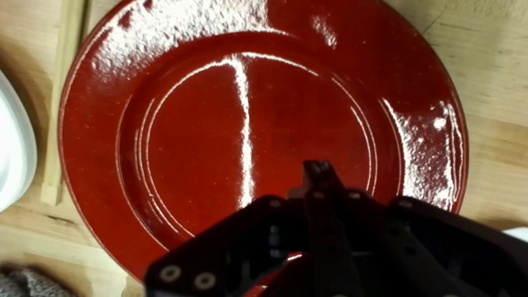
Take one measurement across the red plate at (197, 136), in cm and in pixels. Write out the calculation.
Real size ≈ 24.1 cm
Edge pixels: (63, 155), (447, 73)
Apparent size = √((447 − 63)² + (155 − 73)²) = 393 px
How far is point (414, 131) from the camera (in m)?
0.178
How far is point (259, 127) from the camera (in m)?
0.200
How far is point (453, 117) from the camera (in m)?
0.169
